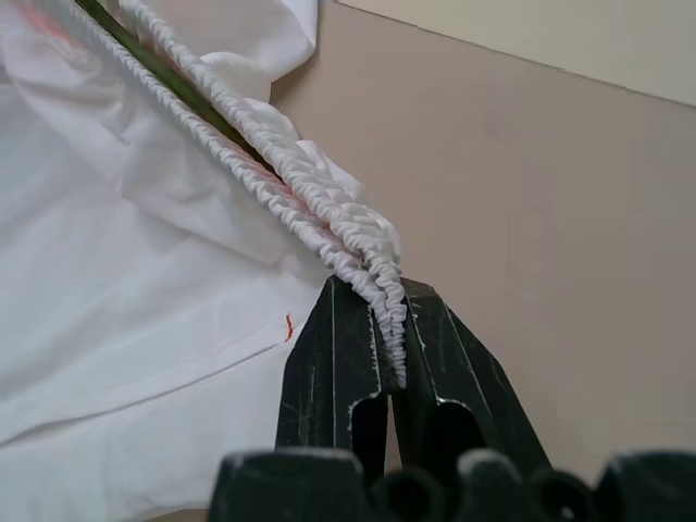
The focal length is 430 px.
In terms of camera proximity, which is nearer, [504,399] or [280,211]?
[504,399]

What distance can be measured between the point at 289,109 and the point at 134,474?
0.208 meters

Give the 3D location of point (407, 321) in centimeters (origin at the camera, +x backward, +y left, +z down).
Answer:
(-7.1, -1.1, 1.0)

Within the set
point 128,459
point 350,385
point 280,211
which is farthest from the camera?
point 128,459

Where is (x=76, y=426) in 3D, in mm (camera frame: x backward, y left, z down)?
(-168, 105, 66)

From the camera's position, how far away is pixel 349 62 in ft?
0.890

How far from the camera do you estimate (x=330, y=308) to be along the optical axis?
71 mm

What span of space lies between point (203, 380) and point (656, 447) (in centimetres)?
18.2

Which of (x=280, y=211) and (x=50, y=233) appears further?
(x=50, y=233)

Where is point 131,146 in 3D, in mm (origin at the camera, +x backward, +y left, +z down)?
(-191, 94, -51)

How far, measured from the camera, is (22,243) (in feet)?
0.714

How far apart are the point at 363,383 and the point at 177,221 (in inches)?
5.94

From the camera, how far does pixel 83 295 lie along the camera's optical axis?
0.197 m

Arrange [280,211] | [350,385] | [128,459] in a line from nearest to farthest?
[350,385], [280,211], [128,459]

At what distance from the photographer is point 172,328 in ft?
0.597

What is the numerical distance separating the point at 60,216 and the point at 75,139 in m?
0.041

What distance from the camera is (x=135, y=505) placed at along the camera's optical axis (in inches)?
5.95

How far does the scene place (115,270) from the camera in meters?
0.197

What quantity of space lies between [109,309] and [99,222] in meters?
0.046

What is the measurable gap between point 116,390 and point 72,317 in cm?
4.6

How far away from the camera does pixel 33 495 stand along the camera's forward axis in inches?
6.28

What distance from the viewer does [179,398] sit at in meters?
0.165
